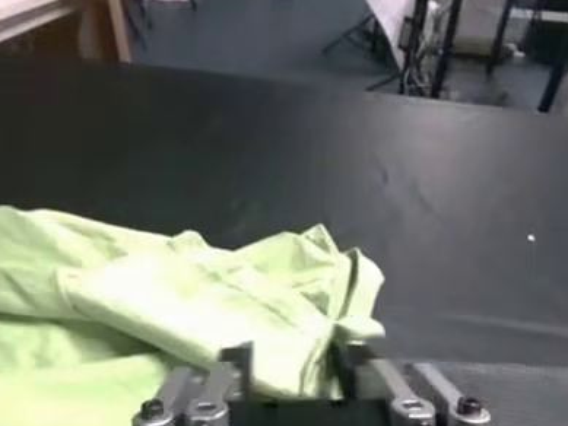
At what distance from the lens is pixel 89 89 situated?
0.607 metres

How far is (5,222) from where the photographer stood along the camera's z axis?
0.335m

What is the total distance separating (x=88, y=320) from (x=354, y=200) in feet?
0.800

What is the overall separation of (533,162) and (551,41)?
361.9cm

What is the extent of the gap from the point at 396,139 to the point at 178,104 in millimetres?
258

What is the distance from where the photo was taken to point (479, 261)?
36.9 centimetres

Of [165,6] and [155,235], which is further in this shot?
[165,6]

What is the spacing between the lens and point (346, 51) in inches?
136.67

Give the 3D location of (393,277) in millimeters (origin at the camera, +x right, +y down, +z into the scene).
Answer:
(79, 47, 349)

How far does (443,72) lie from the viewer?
2190 mm

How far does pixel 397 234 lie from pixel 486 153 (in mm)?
186

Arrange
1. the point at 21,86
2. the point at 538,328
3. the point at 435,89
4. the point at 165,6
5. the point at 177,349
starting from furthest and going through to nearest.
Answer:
the point at 165,6
the point at 435,89
the point at 21,86
the point at 538,328
the point at 177,349

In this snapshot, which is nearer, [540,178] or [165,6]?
[540,178]

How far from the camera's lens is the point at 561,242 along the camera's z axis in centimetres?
39.1

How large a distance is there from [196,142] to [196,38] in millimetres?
3392

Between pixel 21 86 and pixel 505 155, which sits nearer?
pixel 505 155

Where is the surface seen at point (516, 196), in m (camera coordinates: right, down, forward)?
(0.212, -0.015, 0.444)

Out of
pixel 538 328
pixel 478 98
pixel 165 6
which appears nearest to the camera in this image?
pixel 538 328

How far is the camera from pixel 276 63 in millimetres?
3230

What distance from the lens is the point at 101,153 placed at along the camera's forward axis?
1.563 feet

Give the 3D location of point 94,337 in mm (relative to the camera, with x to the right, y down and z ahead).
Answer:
(-114, 75, 281)

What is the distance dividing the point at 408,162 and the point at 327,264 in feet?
0.691

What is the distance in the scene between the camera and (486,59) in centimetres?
332.5
